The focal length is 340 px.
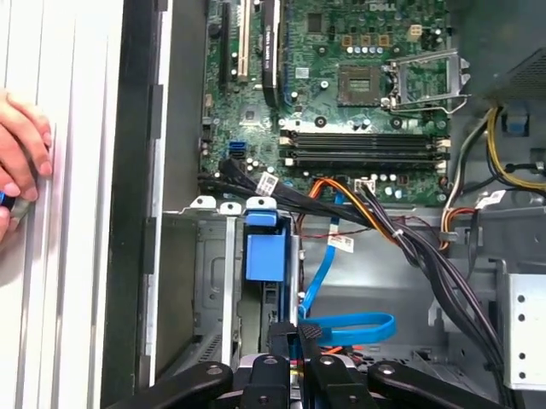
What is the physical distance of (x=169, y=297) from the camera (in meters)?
0.26

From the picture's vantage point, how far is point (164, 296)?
0.25 metres

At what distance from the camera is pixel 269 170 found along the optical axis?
0.33m

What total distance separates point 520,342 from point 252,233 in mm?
157

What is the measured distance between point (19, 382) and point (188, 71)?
1.228ft

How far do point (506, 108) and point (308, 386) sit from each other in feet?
1.11

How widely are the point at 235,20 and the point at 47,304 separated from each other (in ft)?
1.20

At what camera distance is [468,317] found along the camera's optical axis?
8.58 inches

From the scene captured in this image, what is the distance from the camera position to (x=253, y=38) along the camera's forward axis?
13.59 inches

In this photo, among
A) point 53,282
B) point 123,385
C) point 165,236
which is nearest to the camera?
point 123,385

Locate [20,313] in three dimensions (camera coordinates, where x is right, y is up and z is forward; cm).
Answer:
(-27.5, -11.6, 36.8)

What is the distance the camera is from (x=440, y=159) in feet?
1.02

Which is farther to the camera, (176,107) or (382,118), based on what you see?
(382,118)

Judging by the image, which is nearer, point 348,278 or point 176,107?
point 176,107

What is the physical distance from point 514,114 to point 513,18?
0.391 ft

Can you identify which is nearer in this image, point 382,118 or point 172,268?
point 172,268

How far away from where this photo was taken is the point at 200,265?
353mm

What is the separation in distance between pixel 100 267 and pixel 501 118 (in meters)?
0.45

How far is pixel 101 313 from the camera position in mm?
363

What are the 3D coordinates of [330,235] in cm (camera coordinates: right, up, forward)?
(5.0, -2.3, 28.2)

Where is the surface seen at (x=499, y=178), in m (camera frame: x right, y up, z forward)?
(0.203, 0.027, 0.298)

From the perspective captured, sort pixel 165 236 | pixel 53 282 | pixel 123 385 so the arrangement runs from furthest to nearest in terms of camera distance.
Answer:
pixel 53 282 > pixel 165 236 > pixel 123 385

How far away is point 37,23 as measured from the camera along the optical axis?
1.284ft
